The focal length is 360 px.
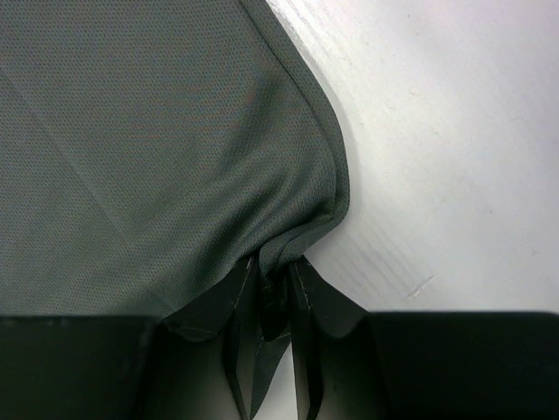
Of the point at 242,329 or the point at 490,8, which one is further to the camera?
the point at 490,8

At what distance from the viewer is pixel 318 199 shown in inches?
5.51

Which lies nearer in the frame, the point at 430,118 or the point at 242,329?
the point at 242,329

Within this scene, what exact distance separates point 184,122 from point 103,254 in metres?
0.066

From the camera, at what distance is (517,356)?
3.1 centimetres

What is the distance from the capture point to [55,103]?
0.137 meters

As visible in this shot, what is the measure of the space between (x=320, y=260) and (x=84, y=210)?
10.1 cm

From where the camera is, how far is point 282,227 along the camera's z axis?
0.141 metres

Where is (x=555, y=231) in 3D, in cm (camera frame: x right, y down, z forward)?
(11.4, 0.9, 14.8)

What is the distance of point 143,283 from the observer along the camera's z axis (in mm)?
150

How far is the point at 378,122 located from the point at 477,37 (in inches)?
1.87

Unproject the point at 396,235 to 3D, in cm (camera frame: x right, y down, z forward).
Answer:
(4.9, 1.1, 14.9)

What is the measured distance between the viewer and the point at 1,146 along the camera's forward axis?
0.139 metres

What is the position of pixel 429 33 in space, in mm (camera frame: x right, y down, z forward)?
(57, -67, 134)

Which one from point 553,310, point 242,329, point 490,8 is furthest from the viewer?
point 553,310

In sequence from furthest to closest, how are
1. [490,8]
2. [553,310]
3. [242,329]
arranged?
[553,310] → [490,8] → [242,329]

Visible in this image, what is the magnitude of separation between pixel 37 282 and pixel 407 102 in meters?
0.172

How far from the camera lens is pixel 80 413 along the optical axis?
0.091 feet

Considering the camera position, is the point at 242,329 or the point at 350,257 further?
the point at 350,257

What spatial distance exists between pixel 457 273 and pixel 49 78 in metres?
0.183

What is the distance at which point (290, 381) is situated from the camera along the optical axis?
160mm

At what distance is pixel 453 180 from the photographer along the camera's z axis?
14.4 centimetres

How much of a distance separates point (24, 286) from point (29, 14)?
0.110m
